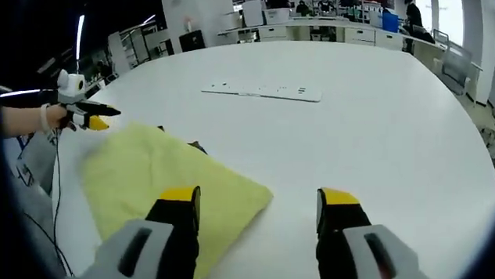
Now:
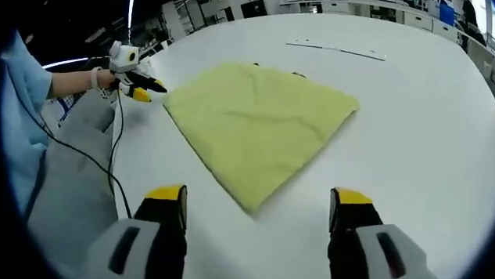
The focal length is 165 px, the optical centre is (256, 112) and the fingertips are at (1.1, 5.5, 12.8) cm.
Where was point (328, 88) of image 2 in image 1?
[228, 169]
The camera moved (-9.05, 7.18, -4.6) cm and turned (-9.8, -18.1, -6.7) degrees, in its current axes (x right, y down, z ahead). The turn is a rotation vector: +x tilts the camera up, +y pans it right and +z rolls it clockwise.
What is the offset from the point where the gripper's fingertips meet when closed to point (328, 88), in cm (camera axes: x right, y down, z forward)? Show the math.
Match in image 1: (228, 169)
Lens distortion: too large to triangulate
Depth ~ 23.9 cm
Right of the camera ~ 11.2 cm
Down from the camera ~ -3.7 cm
Offset = (right, down, depth) - fingertips = (11.2, -3.7, 23.9) - (1.1, 5.5, 12.8) = (10.1, -9.2, 11.1) cm
Between the fingers? no
